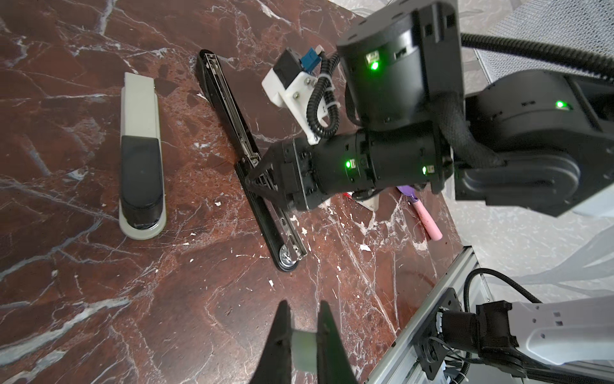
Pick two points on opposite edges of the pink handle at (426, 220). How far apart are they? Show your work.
Physical span: about 10.1 cm
Endpoints: (415, 202), (438, 239)
Span in the image = sqrt((438 - 415)^2 + (239 - 202)^2) = 44 px
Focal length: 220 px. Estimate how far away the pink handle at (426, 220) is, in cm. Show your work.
Depth = focal length * physical span / span in the image = 220 * 10.1 / 44 = 50.5 cm
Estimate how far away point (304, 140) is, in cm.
20.5
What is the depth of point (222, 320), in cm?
23.1
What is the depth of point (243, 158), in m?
0.279
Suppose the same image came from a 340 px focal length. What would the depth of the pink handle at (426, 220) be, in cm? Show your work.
Depth = focal length * physical span / span in the image = 340 * 10.1 / 44 = 78.0 cm
